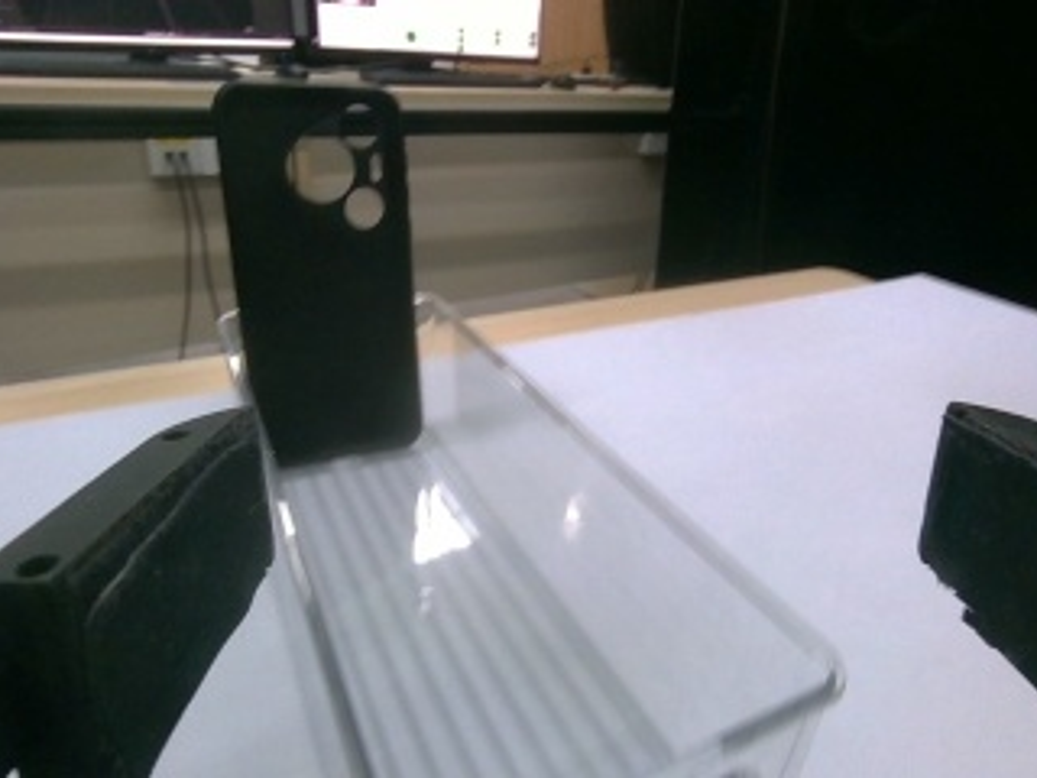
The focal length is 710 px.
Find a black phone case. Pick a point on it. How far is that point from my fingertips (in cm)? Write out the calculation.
Where the fingertips would meet: pixel (586, 435), depth ~ 11.4 cm
Black phone case: pixel (315, 241), depth ~ 30.5 cm
Forward = object depth - fingertip depth = 30.5 - 11.4 = 19.1 cm
Right of the fingertips ~ -10.1 cm
Down from the fingertips ~ -7.2 cm
Distance = sqrt(forward**2 + right**2 + down**2) = sqrt(19.1**2 + (-10.1)**2 + (-7.2)**2) = 22.8 cm
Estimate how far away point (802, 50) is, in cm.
136.5
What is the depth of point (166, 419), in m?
0.371
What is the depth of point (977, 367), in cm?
49.1
